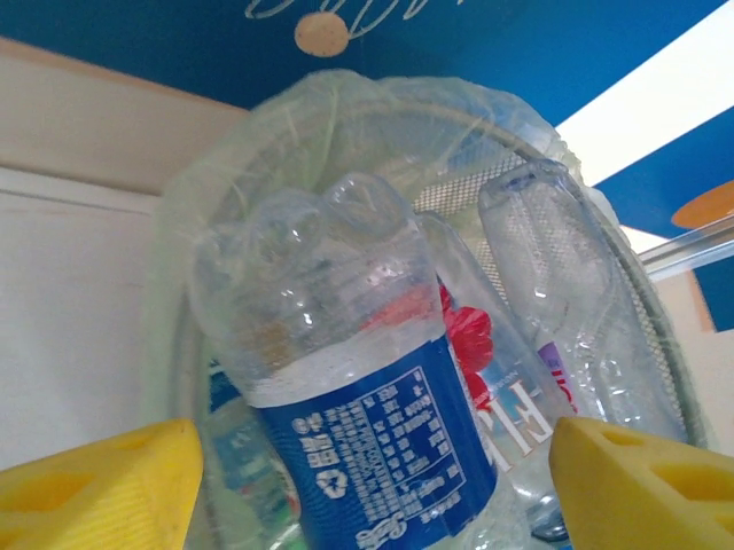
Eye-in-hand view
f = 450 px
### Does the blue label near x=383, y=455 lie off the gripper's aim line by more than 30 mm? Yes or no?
no

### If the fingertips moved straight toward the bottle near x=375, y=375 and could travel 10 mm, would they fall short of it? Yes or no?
yes

